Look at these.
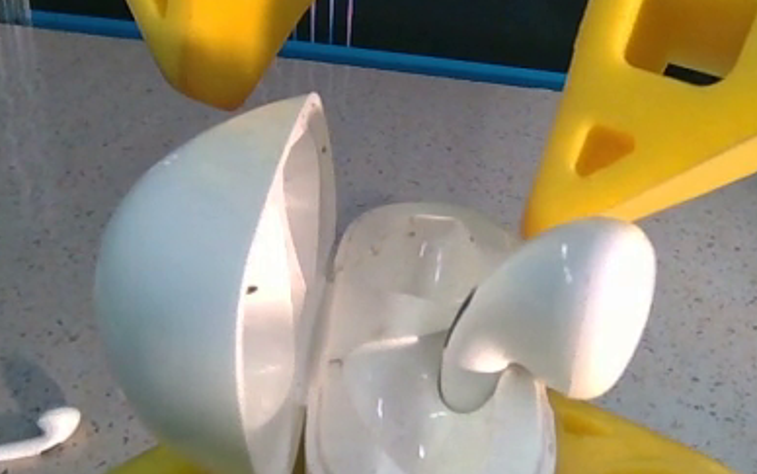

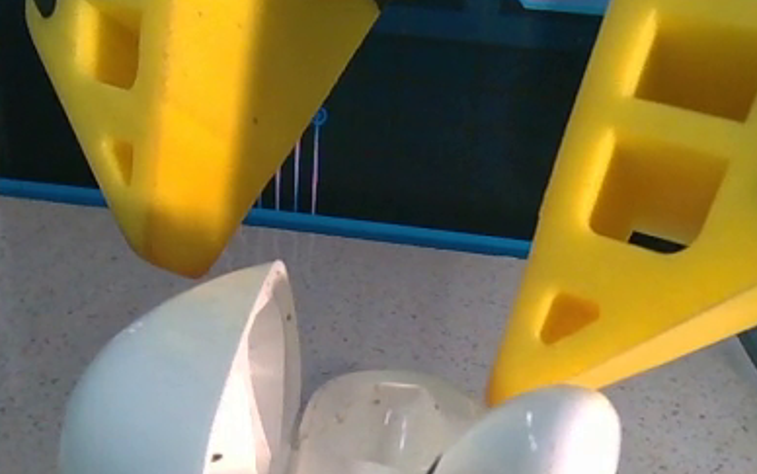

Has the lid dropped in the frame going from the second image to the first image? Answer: no
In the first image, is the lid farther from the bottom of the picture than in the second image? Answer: yes
